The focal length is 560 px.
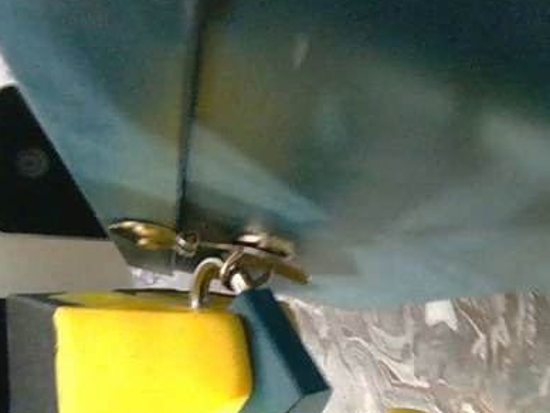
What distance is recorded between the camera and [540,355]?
0.141 meters

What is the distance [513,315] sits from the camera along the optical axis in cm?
15.3

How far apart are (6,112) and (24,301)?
0.175 feet

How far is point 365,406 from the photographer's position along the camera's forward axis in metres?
0.257

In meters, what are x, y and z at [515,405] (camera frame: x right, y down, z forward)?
(0.069, 0.057, 0.151)

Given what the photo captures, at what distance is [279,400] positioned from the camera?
0.092 meters

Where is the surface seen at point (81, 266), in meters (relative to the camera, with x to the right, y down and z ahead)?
(-0.051, 0.016, 0.153)

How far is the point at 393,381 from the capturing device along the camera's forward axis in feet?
0.750

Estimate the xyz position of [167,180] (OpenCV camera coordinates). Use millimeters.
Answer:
(-16, -4, 86)

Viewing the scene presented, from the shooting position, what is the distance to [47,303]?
112 millimetres

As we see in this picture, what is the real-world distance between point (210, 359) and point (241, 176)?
34 millimetres

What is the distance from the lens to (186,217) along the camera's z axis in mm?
100

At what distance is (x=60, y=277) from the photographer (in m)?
0.148

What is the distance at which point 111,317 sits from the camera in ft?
0.324
